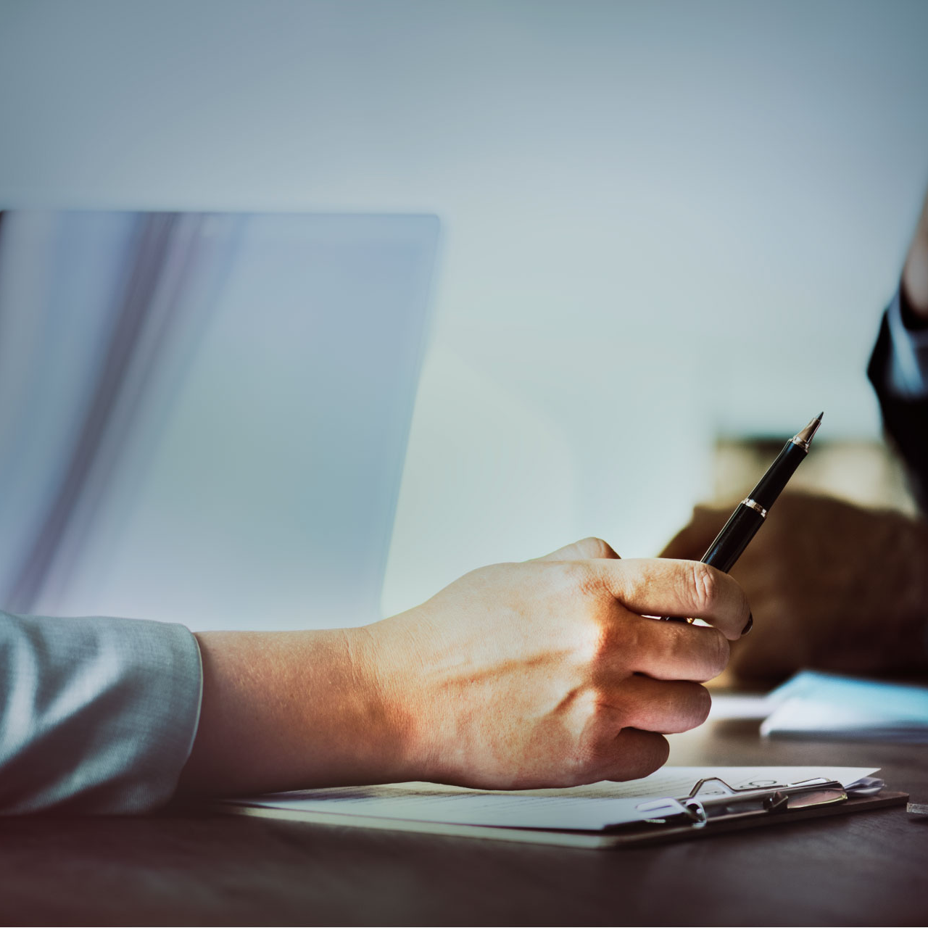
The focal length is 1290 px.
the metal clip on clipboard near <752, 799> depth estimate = 44 cm
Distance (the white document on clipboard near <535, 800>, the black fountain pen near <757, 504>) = 14 cm
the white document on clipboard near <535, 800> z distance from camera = 45 cm
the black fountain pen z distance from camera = 49 cm
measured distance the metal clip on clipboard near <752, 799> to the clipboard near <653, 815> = 5 cm
